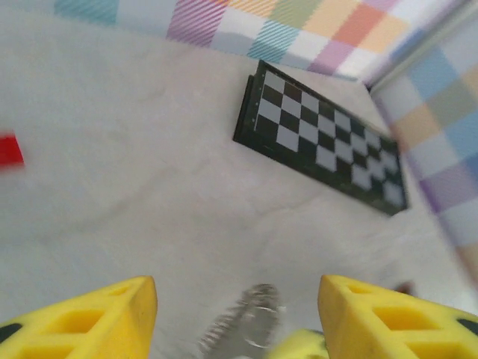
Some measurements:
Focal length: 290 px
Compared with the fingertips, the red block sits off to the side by 23.3cm left.
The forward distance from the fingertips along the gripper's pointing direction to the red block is 21.6cm.
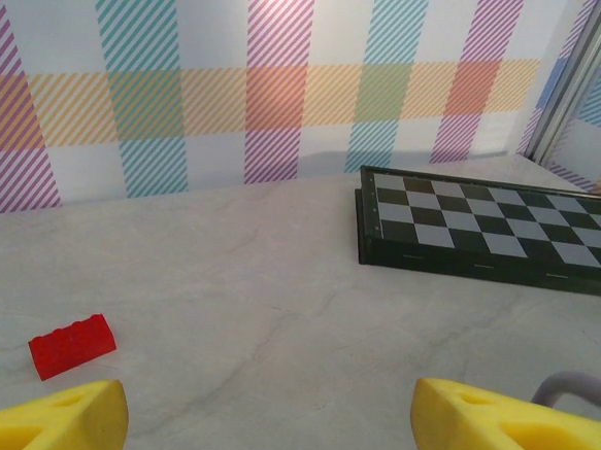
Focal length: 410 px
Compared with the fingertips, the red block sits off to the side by 16.1cm left.
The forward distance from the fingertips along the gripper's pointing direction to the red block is 20.6cm.
